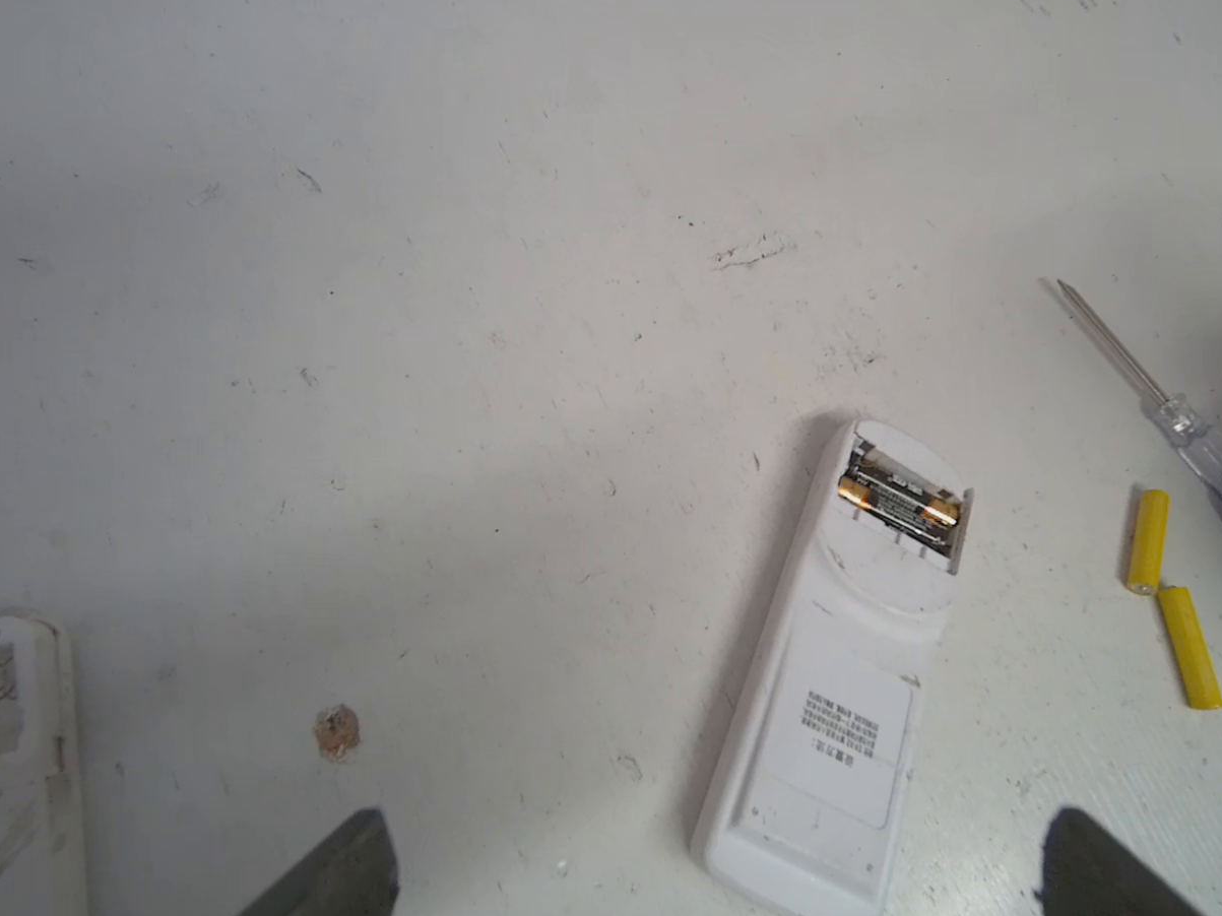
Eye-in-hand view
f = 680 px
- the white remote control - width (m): 0.053
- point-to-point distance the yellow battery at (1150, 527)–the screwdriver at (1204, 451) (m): 0.066
